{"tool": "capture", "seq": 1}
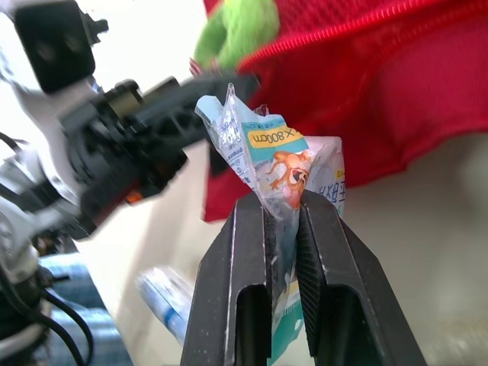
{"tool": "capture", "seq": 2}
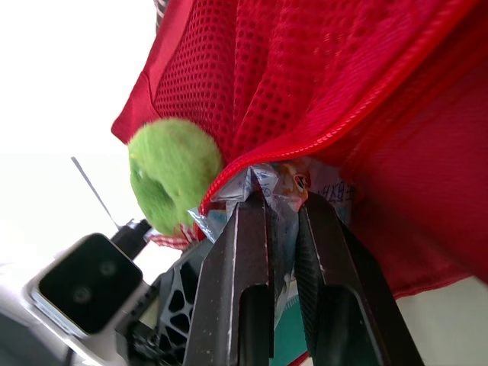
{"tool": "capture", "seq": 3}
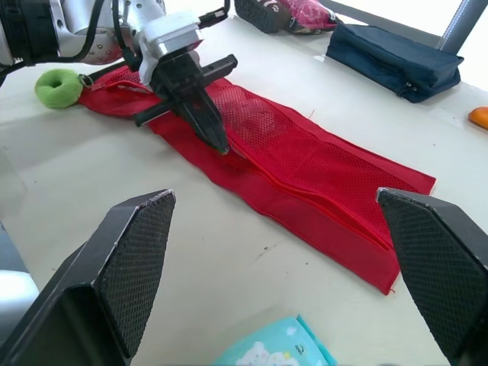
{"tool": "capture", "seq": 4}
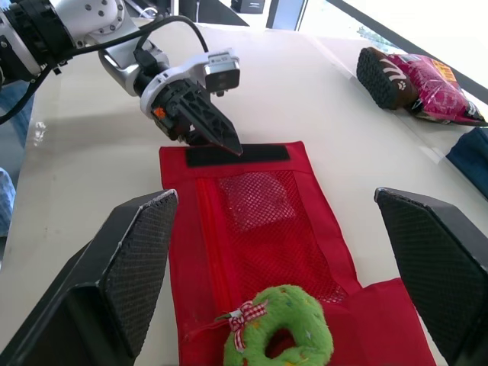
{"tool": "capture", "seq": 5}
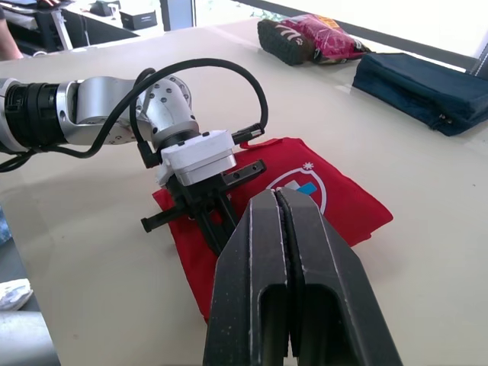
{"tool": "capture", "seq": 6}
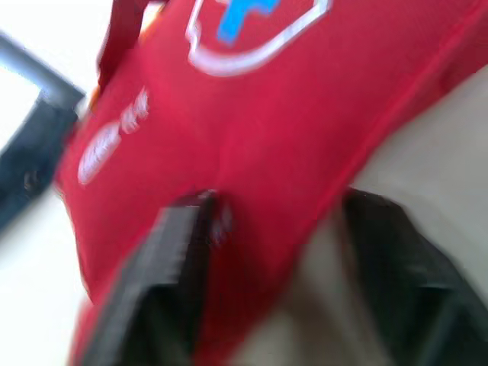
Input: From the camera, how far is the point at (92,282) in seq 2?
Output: That's 15.8 centimeters.
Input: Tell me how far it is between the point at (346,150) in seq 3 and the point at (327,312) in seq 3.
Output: They're about 22.4 centimeters apart.
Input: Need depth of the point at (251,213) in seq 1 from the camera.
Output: The depth is 7.2 centimeters.
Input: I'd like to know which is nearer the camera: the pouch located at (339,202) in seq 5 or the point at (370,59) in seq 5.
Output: Closer: the pouch located at (339,202) in seq 5
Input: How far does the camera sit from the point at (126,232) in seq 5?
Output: That's 30.8 centimeters.
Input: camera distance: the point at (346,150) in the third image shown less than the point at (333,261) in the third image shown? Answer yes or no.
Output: No.
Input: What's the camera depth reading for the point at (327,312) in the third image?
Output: Approximately 22.8 centimeters.
